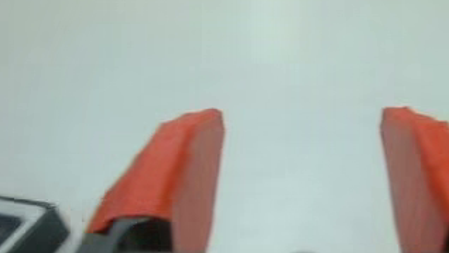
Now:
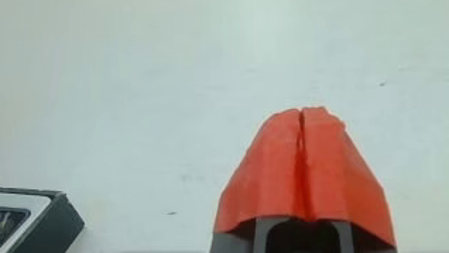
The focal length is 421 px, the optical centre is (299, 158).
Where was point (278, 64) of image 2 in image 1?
[267, 89]
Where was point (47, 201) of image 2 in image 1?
[41, 211]
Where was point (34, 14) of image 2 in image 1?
[46, 15]
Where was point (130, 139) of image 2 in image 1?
[122, 152]
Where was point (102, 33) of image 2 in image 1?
[108, 41]
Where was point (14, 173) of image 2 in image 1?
[14, 176]
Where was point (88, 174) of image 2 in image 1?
[80, 184]
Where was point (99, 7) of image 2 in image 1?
[108, 14]
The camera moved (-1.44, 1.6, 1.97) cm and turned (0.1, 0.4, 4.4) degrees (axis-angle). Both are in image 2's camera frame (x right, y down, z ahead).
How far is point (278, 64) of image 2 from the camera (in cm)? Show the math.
Match in image 1: (267, 89)
Lens distortion: small
With the camera's turn undone = (267, 89) rotated by (-0.1, -0.4, -4.4) degrees = (259, 92)
Parallax in y = 92 - 64 = 28 px
Pixels from centre = 92 - 158 = -66 px
Depth = (focal length * move down - pixels from centre * move ahead) / parallax = (421 * 1.6 - (-66) * 1.97) / 28 = (673.6 - (-130.02)) / 28 = 803.62 / 28 = 28.7 cm
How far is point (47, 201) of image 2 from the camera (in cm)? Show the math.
Match in image 1: (41, 211)
Lens distortion: small
With the camera's turn undone = (41, 211) rotated by (-0.1, -0.4, -4.4) degrees = (42, 232)
Parallax in y = 232 - 201 = 31 px
Pixels from centre = 232 - 158 = 74 px
Depth = (focal length * move down - pixels from centre * move ahead) / parallax = (421 * 1.6 - 74 * 1.97) / 31 = (673.6 - 145.78) / 31 = 527.82 / 31 = 17.0 cm
